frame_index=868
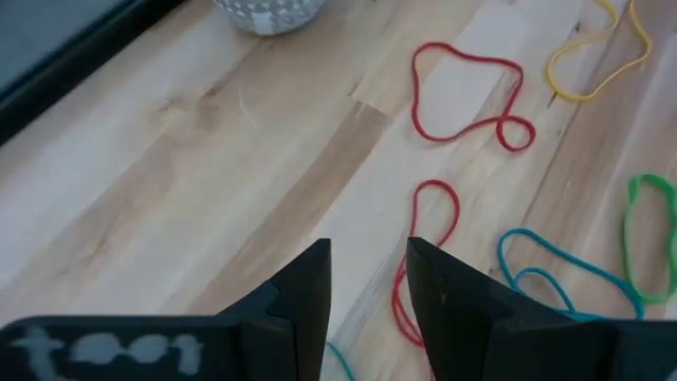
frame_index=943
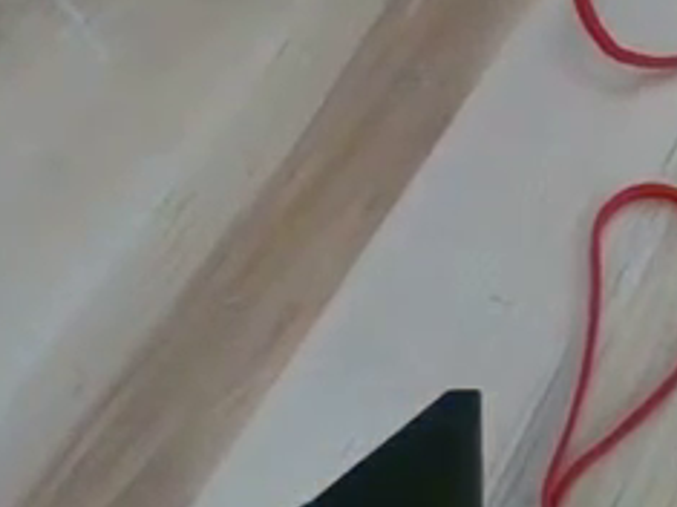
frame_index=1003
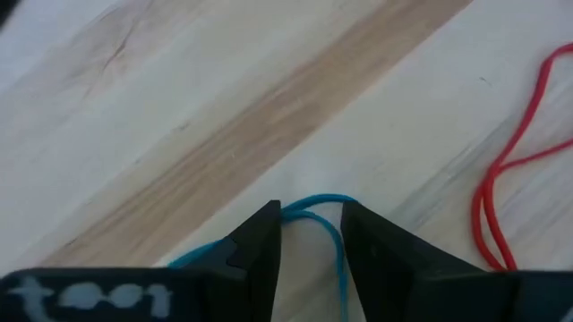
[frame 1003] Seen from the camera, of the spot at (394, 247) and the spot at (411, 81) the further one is the spot at (411, 81).
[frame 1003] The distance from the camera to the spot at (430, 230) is 9 cm.
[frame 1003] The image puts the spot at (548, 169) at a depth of 9 cm.
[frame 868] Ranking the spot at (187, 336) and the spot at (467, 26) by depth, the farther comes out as the spot at (467, 26).
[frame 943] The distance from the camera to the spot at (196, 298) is 19 cm.
